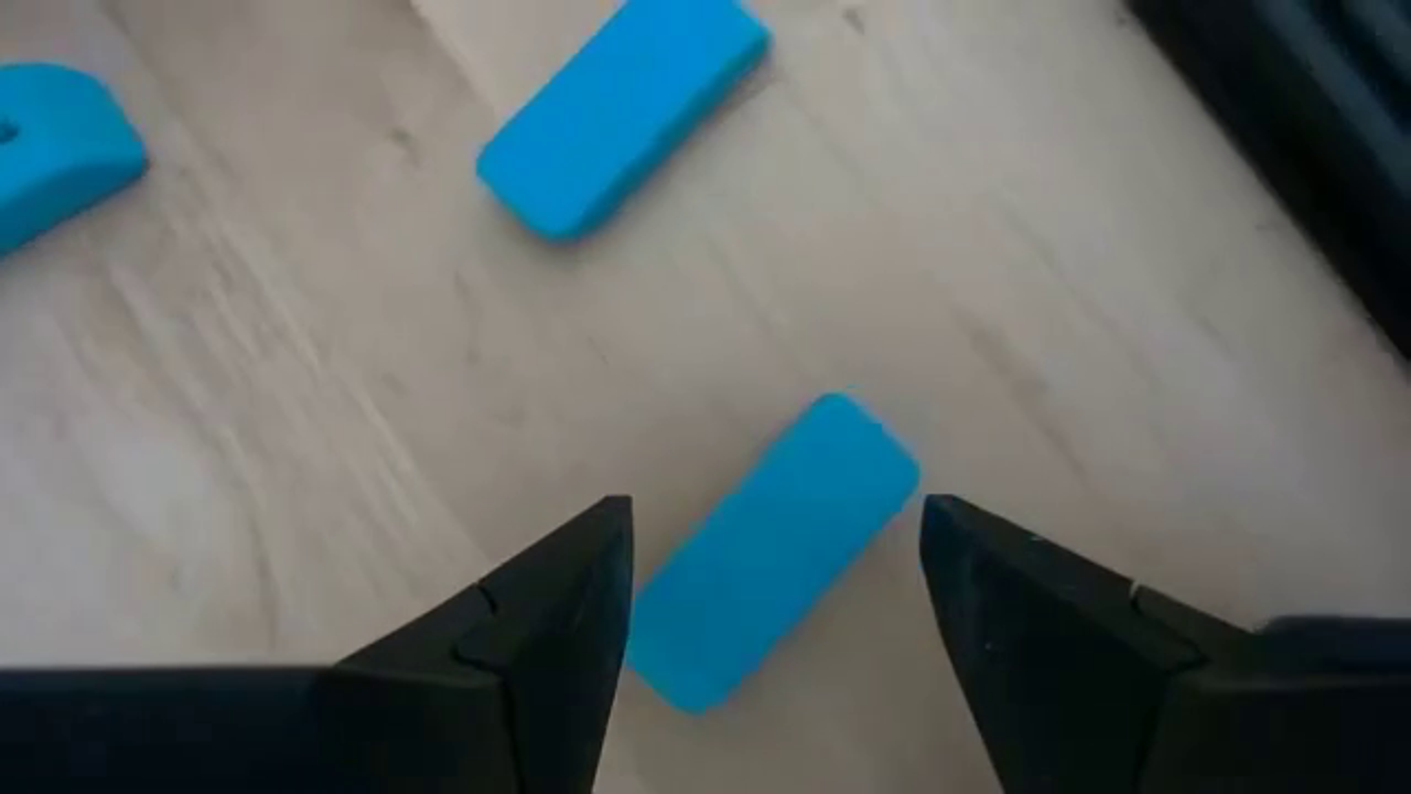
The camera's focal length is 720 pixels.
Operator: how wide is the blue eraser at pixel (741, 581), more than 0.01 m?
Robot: Yes
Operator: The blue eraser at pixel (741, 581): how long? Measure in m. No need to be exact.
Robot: 0.06
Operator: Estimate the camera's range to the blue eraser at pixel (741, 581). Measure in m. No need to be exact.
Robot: 0.12
